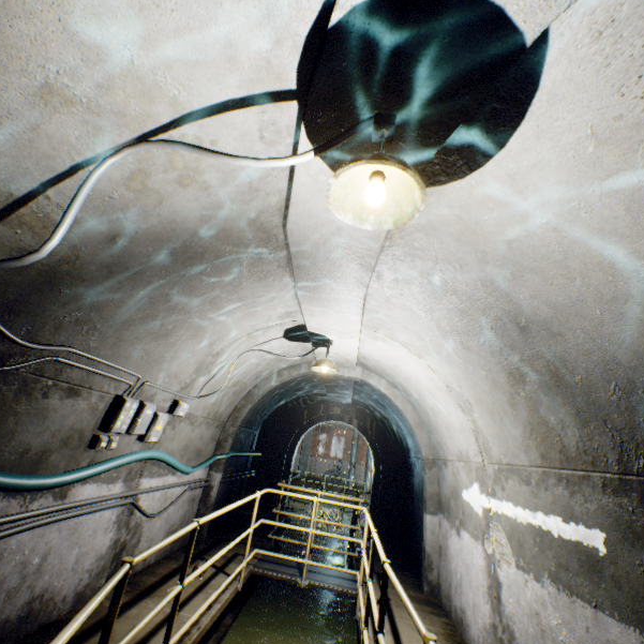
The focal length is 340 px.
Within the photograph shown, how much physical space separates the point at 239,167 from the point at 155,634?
15.1 ft

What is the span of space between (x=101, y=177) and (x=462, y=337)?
10.9 ft

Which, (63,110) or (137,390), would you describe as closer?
(63,110)

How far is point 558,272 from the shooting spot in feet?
7.26

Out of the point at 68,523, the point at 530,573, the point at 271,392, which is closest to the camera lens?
the point at 530,573

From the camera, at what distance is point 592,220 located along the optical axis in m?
1.89

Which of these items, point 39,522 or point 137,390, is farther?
point 137,390

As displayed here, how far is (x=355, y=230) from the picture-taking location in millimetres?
2781

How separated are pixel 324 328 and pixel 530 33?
404 centimetres

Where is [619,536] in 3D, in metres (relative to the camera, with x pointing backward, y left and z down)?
(-2.32, -1.98, 1.43)

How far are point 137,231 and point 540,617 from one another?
4653 millimetres

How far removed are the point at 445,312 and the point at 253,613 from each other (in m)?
6.43

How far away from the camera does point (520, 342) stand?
9.42 feet

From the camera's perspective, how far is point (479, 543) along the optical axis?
444 centimetres

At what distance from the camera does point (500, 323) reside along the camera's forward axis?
2.94 metres

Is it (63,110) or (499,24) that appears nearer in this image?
(499,24)

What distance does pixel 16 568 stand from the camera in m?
2.92

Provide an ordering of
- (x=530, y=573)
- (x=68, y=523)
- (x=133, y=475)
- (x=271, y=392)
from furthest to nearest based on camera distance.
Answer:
1. (x=271, y=392)
2. (x=133, y=475)
3. (x=68, y=523)
4. (x=530, y=573)

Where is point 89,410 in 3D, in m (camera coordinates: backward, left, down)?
(-3.43, 2.36, 0.90)

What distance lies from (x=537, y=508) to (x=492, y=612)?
5.67 ft

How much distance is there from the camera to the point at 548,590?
2.96 m

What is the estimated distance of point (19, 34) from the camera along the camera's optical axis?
1.25 meters

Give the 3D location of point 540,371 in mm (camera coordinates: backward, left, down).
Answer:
(-2815, -1770, 401)
